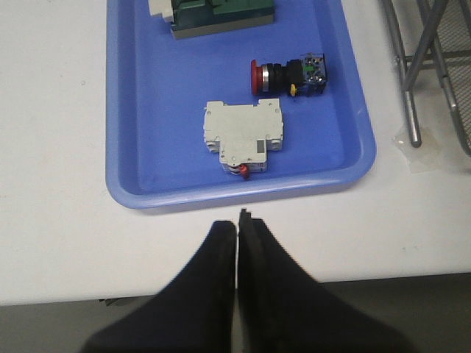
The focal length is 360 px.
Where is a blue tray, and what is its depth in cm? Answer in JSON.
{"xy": [163, 79], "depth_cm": 41.6}
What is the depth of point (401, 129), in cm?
37.4
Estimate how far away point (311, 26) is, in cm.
42.1
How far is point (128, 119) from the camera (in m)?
0.39
